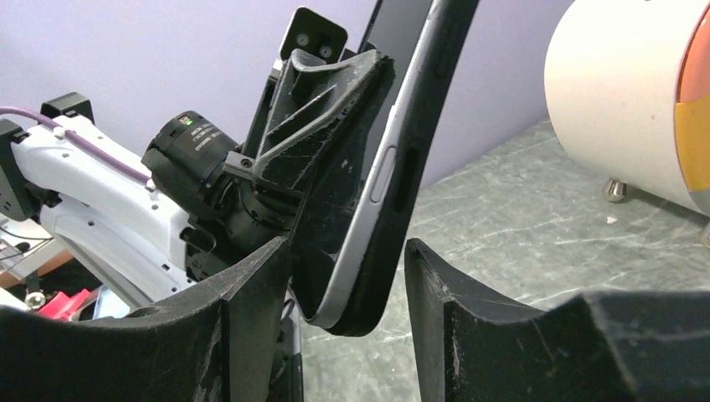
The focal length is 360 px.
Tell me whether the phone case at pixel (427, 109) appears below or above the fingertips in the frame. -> Above.
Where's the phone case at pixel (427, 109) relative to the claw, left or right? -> Right.
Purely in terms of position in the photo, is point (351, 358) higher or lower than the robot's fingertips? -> Lower.
